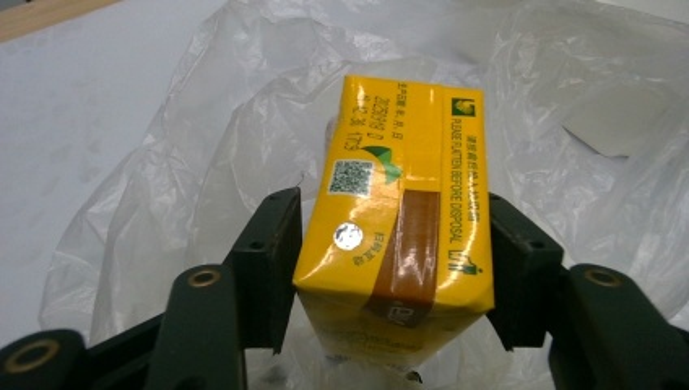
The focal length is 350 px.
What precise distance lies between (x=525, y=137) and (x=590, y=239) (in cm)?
7.1

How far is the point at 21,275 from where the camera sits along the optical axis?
0.185m

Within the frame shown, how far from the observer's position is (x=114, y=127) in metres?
0.239

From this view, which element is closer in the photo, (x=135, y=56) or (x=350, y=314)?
(x=350, y=314)

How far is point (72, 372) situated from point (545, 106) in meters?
0.254

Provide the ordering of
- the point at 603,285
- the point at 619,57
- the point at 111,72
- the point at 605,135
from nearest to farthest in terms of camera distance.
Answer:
1. the point at 603,285
2. the point at 619,57
3. the point at 605,135
4. the point at 111,72

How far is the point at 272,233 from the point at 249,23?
7.19 inches

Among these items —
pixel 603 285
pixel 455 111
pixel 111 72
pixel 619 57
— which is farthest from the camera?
pixel 111 72

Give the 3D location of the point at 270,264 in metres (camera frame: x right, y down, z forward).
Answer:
(-0.015, 0.013, 0.069)

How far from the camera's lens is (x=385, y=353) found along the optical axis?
95 mm

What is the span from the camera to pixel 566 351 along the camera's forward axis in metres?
0.064

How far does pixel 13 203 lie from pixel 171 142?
10.5cm

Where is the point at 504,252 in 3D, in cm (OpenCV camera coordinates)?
(3.3, 1.2, 7.4)

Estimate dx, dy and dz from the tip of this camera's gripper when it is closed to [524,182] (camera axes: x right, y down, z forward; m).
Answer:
(0.093, -0.014, 0.088)

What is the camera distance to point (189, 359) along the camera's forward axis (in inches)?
1.87

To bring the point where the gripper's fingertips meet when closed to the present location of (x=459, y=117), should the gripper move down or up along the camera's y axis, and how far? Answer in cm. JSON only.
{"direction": "up", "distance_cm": 2.8}

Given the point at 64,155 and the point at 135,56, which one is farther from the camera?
the point at 135,56

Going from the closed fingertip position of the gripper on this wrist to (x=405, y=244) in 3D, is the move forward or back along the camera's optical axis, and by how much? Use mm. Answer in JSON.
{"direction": "back", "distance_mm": 40}

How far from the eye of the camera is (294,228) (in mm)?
88

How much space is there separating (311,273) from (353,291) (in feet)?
0.038

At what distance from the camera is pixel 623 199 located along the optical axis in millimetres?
195

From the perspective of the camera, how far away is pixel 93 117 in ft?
0.800

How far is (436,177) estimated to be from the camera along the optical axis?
0.083 m

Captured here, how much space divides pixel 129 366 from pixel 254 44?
201 mm

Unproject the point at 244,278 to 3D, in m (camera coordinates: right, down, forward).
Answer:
(-0.020, 0.017, 0.070)

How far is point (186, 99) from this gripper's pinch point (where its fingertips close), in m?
0.152
